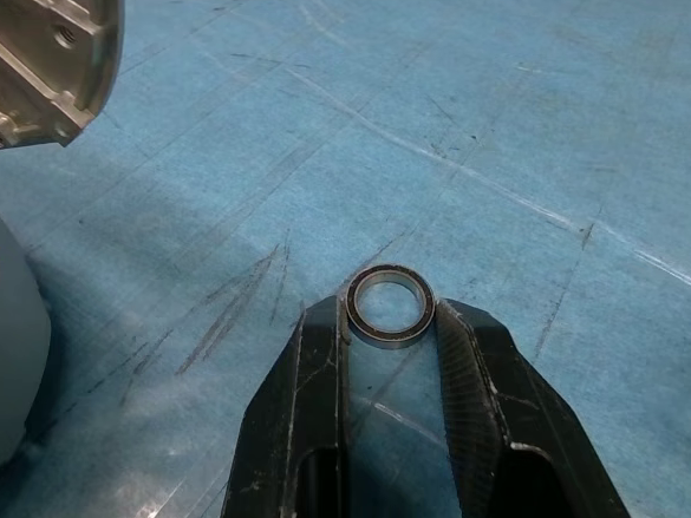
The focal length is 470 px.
Q: What's the distance from my viewpoint to the point at (23, 334)? Report lengths in inches. Number only.
A: 3.0
Q: What's the distance from my viewpoint to the point at (688, 126)? Report lengths in inches. Number only.
A: 6.2
Q: What's the distance from my viewpoint to the point at (229, 325)? Report lengths in inches. Number only.
A: 4.1
